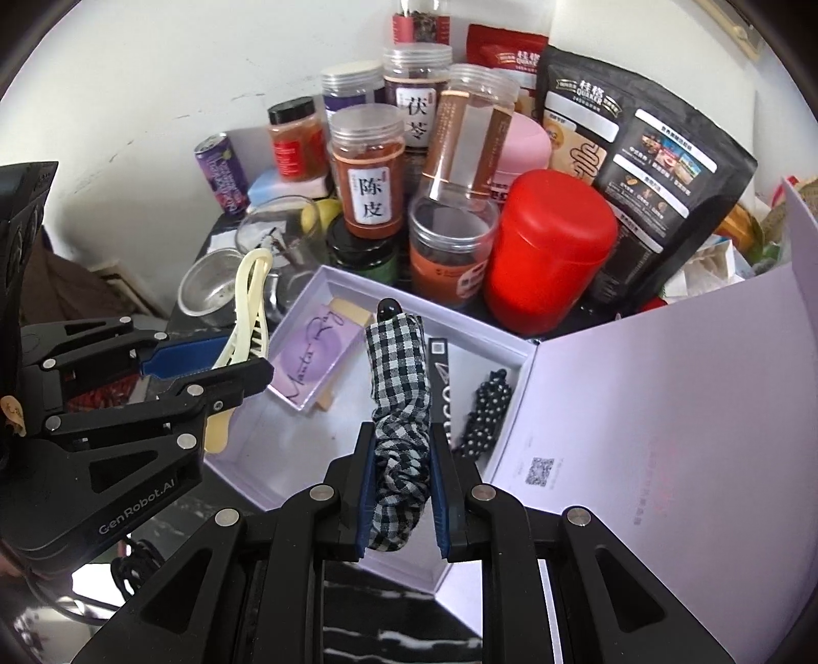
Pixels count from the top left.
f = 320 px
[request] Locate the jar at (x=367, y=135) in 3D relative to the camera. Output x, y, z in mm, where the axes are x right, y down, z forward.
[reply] -26, -158, 193
